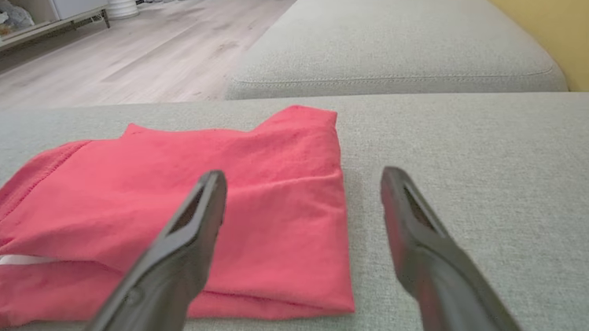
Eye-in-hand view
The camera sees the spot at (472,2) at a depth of 84.7cm.
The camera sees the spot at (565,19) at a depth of 60.3cm.
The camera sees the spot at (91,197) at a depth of 22.7cm.
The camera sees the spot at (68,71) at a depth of 196.0cm.
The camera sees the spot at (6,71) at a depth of 210.4cm.
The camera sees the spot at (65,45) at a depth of 246.8cm.
